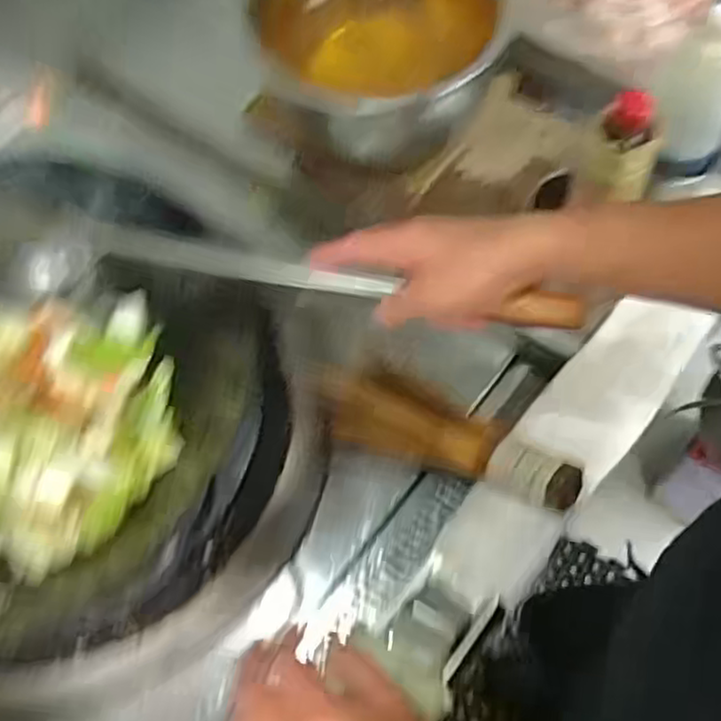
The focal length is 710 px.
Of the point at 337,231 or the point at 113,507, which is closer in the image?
the point at 113,507

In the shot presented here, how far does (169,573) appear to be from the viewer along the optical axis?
24.58 inches

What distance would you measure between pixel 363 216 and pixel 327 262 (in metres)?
0.347

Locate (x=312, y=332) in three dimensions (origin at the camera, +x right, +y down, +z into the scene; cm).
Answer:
(-4.7, -2.6, 78.3)

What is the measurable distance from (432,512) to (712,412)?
52.8 cm

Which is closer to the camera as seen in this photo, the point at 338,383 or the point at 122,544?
the point at 122,544

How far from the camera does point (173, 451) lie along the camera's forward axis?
24.33 inches

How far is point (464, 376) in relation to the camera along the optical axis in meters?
0.822

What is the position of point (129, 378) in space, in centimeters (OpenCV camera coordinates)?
(-20.0, 2.1, 66.5)

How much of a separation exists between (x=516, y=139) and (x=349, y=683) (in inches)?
25.07

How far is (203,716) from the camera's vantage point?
67.6cm

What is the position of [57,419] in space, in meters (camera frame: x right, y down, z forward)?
(-0.259, 0.056, 0.654)

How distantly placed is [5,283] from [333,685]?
0.484 meters

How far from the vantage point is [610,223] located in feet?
1.493

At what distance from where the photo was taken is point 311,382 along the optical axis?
725 millimetres

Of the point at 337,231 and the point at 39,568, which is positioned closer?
the point at 39,568

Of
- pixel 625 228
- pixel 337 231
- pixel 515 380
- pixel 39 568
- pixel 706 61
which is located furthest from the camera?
pixel 337 231

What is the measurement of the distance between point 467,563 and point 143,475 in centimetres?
28.9

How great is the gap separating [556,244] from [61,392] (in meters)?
0.454

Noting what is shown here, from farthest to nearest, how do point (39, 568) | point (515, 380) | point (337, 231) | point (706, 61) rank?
1. point (337, 231)
2. point (515, 380)
3. point (706, 61)
4. point (39, 568)

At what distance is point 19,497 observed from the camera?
60.8cm

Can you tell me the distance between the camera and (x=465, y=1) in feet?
2.607

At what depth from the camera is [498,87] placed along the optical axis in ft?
2.839
